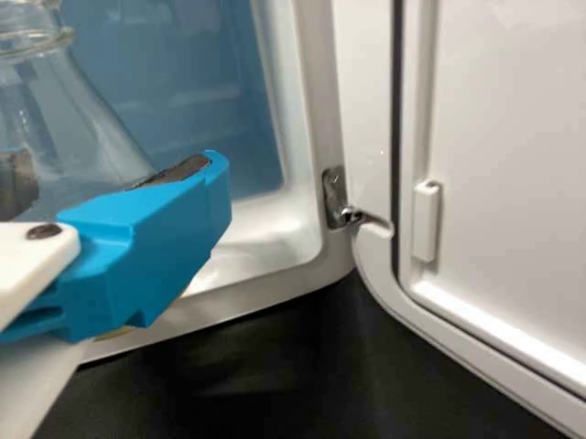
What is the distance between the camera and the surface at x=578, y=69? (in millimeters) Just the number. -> 100
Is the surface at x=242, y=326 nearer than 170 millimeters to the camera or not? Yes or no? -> No.
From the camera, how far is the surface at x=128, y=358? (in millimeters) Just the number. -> 215
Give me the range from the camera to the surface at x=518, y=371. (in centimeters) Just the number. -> 15.0
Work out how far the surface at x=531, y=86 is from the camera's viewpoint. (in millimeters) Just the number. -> 110
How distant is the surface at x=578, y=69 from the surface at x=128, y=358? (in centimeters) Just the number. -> 22.5
